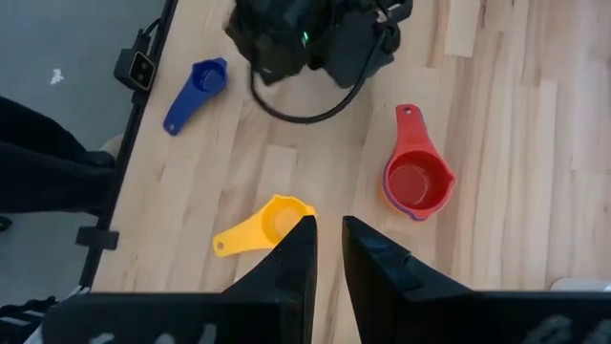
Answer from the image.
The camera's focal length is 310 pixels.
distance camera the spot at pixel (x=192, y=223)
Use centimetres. That's 43.3 cm.
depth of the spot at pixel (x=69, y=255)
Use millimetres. Looks like 1315 mm.
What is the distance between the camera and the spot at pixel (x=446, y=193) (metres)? 0.360 m.
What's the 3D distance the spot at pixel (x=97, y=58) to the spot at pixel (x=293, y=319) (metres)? ~1.786 m
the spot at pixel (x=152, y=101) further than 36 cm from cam Yes.
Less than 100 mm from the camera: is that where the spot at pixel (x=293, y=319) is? Yes.
